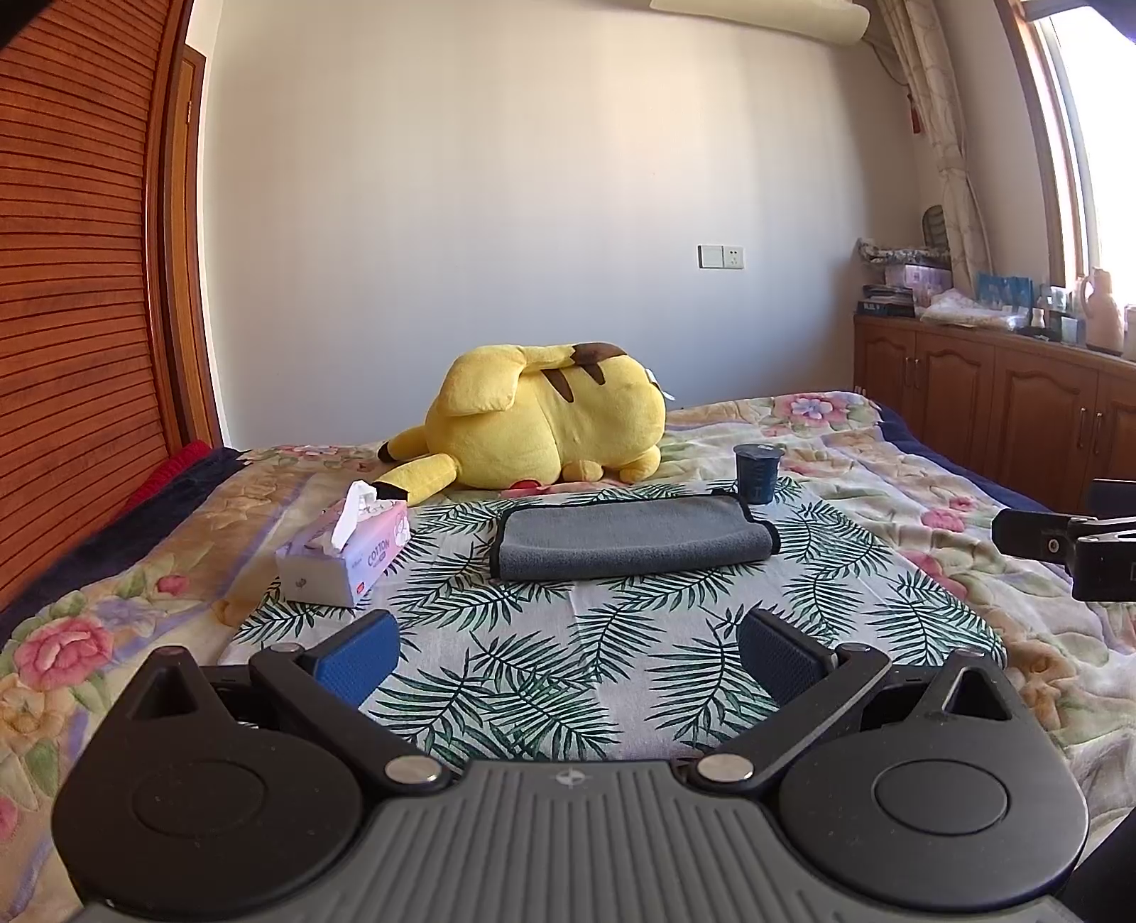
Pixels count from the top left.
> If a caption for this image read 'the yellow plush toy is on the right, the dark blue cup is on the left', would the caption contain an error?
yes
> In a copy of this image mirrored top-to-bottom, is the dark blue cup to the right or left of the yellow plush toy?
right
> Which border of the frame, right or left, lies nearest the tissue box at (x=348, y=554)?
left
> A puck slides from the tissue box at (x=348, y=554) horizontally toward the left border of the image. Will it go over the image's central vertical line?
no
